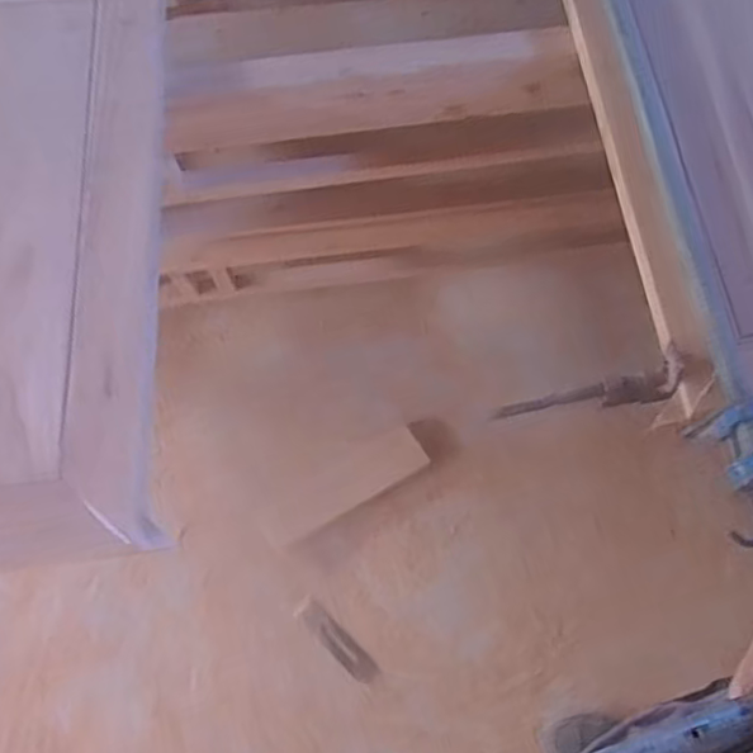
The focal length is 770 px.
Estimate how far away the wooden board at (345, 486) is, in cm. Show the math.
Opposite edges: (262, 532), (418, 440)
True size: about 34.2 cm
Apparent size = sqrt((418 - 262)^2 + (532 - 440)^2) = 181 px
Distance from the camera = focal length * true size / apparent size = 770 * 34.2 / 181 = 145.5 cm
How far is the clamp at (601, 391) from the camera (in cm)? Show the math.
Opposite edges: (491, 418), (677, 346)
True size: about 21.9 cm
Apparent size = sqrt((677 - 491)^2 + (418 - 346)^2) = 199 px
Distance from the camera = focal length * true size / apparent size = 770 * 21.9 / 199 = 84.7 cm
